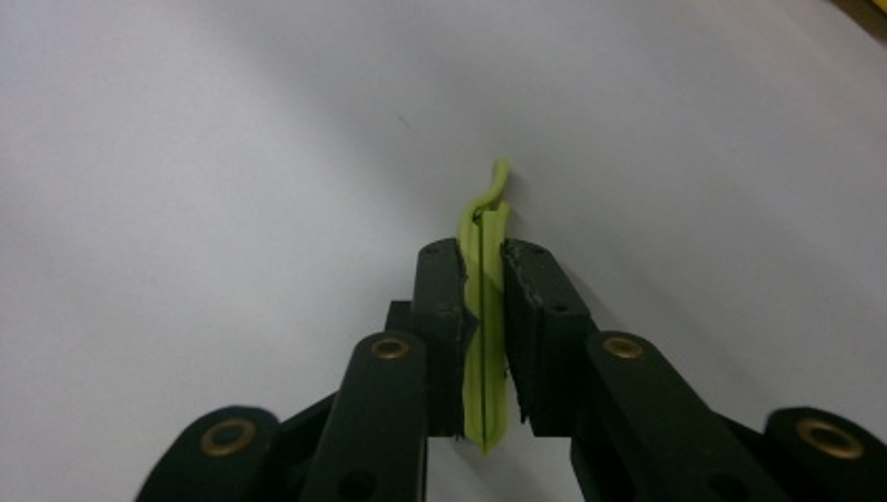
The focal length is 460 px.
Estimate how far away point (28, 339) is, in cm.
10.6
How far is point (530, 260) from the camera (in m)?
0.085
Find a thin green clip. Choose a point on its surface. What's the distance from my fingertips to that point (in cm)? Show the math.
Where the fingertips would meet: pixel (478, 277), depth ≈ 11.2 cm
Thin green clip: pixel (484, 216), depth ≈ 9.0 cm
Forward = object depth - fingertip depth = 9.0 - 11.2 = -2.2 cm
Right of the fingertips ≈ -0.1 cm
Down from the fingertips ≈ -1.3 cm
Straight-line distance = √(forward² + right² + down²) = √((-2.2)² + (-0.1)² + (-1.3)²) = 2.6 cm
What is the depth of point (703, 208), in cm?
12.1
